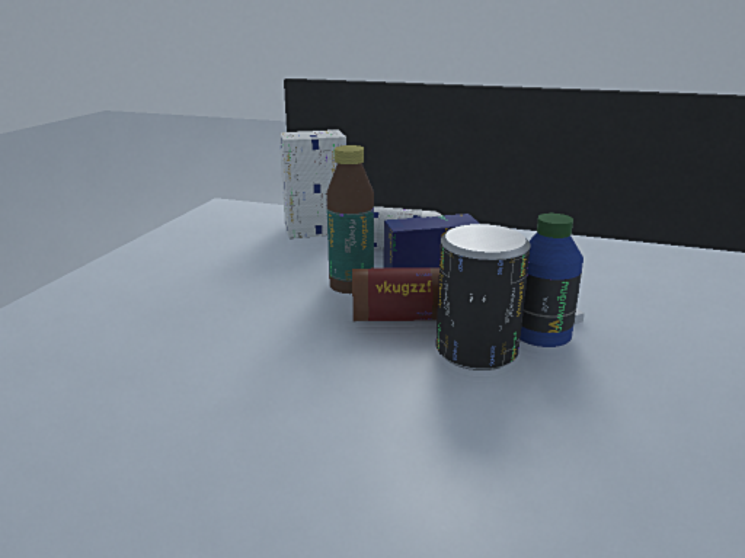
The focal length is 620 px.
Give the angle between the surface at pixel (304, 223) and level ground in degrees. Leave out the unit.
90

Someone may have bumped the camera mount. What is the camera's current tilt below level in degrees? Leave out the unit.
24

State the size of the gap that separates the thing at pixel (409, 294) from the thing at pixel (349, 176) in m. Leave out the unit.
0.03

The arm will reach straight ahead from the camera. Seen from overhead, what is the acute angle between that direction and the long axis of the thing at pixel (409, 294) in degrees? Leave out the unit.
89

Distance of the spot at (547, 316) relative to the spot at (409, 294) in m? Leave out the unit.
0.13

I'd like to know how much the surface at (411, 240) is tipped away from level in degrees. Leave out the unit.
90

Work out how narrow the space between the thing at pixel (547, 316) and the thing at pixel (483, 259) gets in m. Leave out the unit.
0.01

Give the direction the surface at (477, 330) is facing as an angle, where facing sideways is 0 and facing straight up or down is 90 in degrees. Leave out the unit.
0

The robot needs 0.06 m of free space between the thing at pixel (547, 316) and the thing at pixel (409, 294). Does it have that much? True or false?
False

